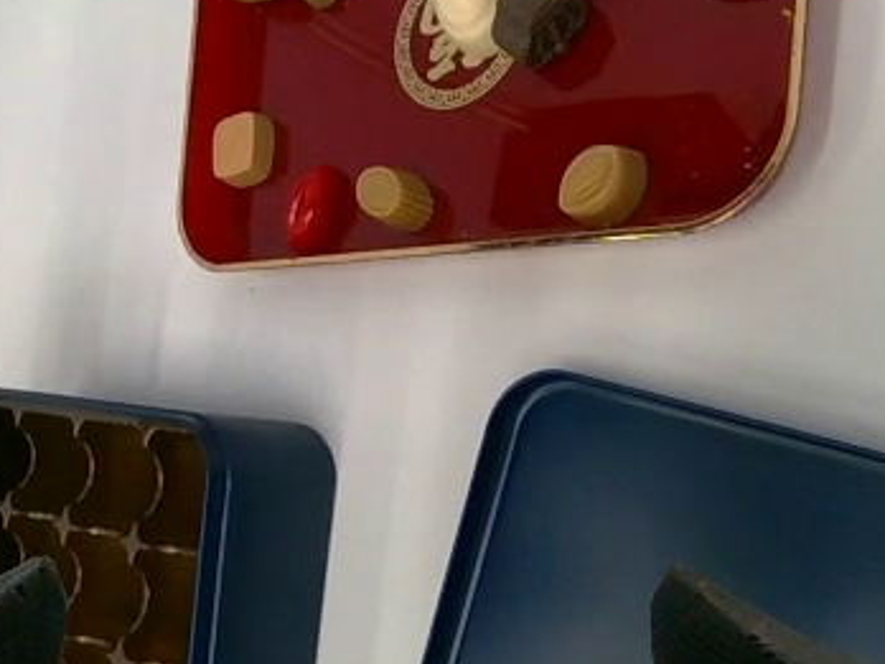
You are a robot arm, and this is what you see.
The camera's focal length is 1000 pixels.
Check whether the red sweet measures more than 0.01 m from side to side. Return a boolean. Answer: true
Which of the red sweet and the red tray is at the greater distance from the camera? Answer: red sweet
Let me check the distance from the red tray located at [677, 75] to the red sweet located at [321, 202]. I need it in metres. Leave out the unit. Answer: 0.130
